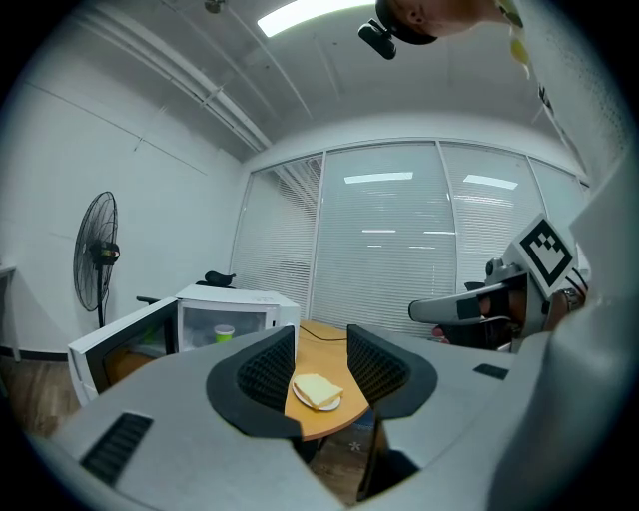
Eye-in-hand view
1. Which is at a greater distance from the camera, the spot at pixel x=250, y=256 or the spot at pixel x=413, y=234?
The spot at pixel x=250, y=256
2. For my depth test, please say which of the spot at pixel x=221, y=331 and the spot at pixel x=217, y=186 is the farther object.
The spot at pixel x=217, y=186
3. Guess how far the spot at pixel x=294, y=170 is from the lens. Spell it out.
One hundred sixty-eight centimetres
